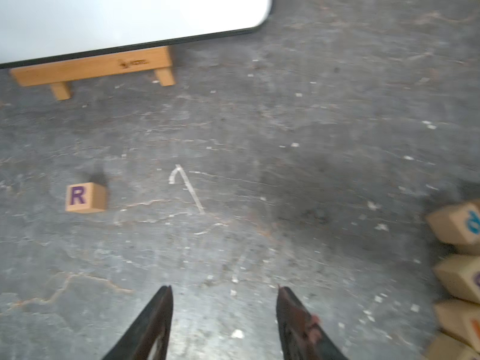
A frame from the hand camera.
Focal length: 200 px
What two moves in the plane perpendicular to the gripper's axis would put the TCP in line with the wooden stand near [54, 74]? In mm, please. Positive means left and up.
(211, 86)

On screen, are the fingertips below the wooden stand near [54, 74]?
yes

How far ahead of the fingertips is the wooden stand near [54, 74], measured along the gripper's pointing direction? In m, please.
0.208

